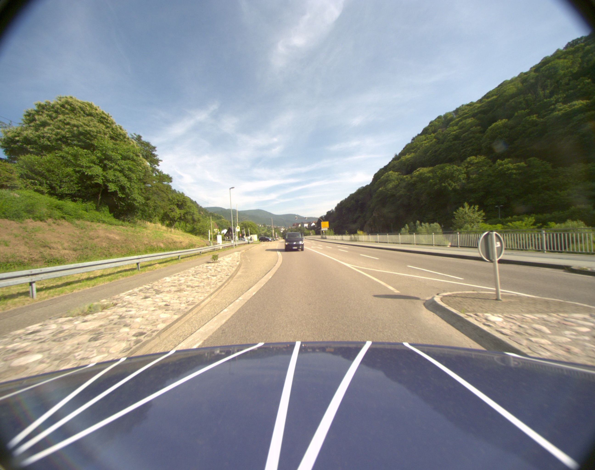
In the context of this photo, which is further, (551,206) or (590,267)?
(551,206)

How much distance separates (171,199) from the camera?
42.1m

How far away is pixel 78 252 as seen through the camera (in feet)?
56.8

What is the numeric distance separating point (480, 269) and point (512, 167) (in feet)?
323

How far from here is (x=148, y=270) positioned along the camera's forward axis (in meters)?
10.3

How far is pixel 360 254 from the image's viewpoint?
54.7 ft

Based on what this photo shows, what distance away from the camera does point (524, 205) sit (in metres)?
73.5

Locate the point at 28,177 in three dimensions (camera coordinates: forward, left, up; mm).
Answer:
(21094, 27282, 6036)

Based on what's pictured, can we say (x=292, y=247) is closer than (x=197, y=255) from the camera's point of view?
No

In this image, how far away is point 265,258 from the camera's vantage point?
50.3 feet

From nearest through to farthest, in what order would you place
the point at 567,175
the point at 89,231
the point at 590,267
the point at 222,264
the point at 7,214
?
the point at 590,267 → the point at 222,264 → the point at 7,214 → the point at 89,231 → the point at 567,175

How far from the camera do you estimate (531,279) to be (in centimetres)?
684

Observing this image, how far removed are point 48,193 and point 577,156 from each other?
138 m

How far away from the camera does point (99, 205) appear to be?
2830cm

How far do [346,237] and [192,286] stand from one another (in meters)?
36.0

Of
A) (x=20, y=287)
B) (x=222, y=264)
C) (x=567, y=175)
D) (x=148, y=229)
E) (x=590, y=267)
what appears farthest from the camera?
(x=567, y=175)

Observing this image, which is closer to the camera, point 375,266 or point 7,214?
point 375,266

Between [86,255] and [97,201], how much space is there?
15962 millimetres

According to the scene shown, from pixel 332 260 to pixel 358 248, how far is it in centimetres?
1159

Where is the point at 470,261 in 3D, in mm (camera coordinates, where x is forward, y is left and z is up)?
(11177, -9208, -1307)

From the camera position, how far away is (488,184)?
79366 millimetres

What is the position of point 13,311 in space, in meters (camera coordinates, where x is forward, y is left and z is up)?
(4.90, 6.68, -1.73)

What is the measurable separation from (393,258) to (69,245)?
2512 cm
